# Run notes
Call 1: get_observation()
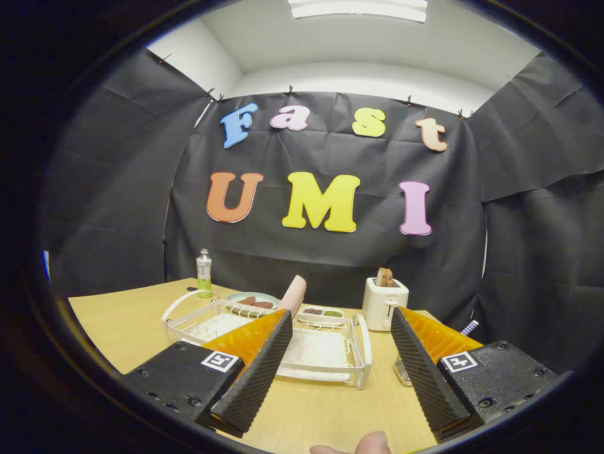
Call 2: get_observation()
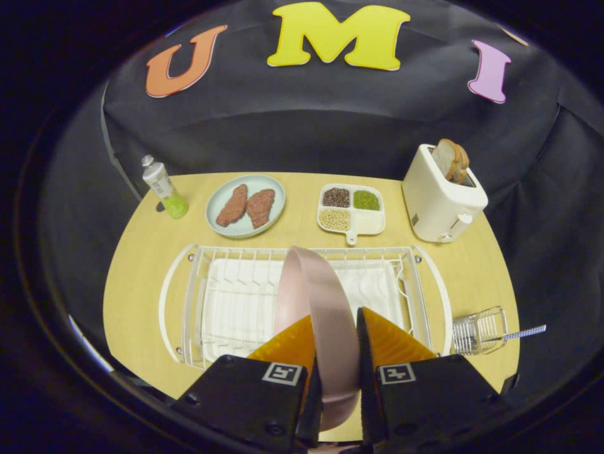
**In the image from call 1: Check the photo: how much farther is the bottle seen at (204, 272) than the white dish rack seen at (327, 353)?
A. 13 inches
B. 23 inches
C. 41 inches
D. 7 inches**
A. 13 inches

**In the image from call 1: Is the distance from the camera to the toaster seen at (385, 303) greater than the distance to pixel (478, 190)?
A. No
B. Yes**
A. No

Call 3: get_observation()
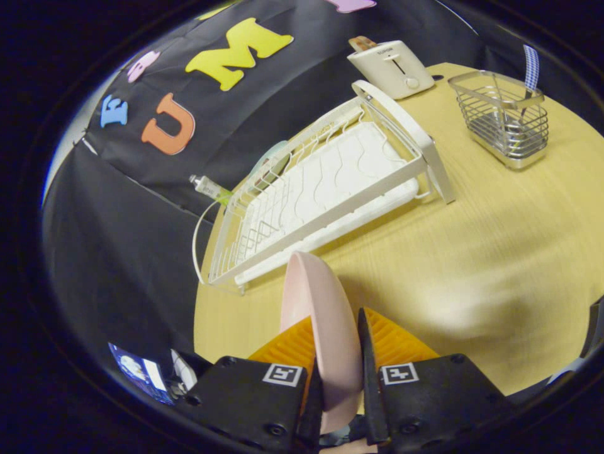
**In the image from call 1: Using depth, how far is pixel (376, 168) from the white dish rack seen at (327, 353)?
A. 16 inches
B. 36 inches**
B. 36 inches

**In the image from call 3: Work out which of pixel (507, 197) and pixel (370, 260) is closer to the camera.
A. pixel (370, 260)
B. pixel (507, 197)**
B. pixel (507, 197)

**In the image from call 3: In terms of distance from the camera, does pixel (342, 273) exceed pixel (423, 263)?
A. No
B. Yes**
B. Yes

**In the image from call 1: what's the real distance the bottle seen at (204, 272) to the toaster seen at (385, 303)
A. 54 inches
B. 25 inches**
B. 25 inches

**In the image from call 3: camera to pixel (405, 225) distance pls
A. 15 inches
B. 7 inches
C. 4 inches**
B. 7 inches

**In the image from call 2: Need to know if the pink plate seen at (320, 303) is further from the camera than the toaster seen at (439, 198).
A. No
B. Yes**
A. No

